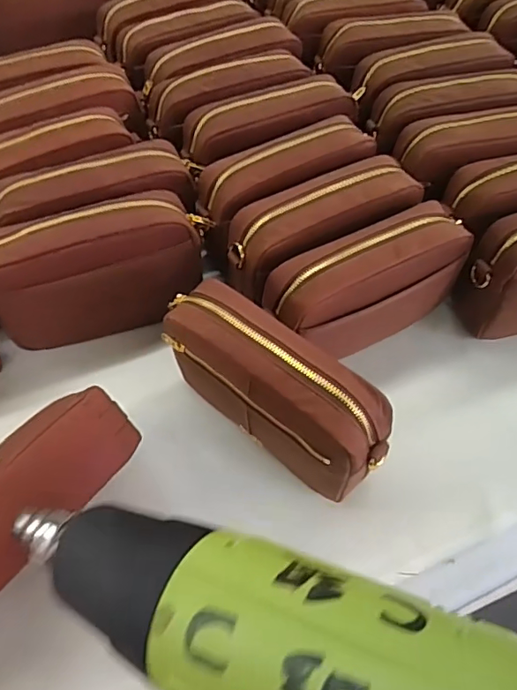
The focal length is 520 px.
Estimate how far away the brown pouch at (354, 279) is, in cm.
47.5
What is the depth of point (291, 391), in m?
0.40
